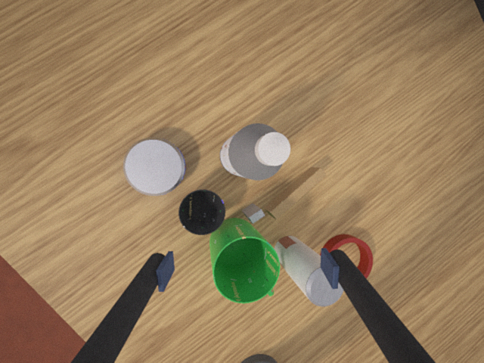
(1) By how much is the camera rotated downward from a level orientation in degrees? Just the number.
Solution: 79
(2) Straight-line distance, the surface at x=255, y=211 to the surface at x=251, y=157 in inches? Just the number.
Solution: 5
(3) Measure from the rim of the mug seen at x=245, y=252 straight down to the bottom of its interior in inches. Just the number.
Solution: 4
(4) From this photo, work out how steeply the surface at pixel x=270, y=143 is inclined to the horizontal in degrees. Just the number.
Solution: 0
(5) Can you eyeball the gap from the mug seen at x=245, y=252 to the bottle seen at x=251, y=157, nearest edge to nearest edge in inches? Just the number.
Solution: 3
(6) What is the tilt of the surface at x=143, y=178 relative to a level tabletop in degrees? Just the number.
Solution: 0
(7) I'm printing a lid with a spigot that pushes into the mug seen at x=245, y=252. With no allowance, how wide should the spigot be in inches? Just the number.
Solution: 3
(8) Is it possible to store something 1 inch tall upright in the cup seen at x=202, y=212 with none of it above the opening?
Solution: yes
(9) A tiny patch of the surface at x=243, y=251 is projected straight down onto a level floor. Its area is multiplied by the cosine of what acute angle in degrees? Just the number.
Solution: 0
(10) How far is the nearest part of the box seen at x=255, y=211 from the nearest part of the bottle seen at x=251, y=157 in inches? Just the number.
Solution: 2
